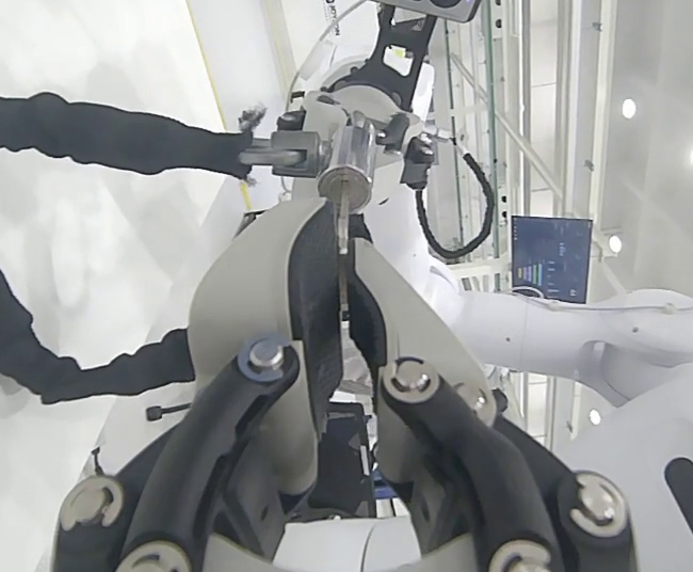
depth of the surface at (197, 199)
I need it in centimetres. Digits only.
55
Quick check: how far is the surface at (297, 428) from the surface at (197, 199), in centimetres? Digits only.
50
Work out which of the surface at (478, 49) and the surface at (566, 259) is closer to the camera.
surface at (566, 259)
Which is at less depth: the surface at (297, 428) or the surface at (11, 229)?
surface at (297, 428)
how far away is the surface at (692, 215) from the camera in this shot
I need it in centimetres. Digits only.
437
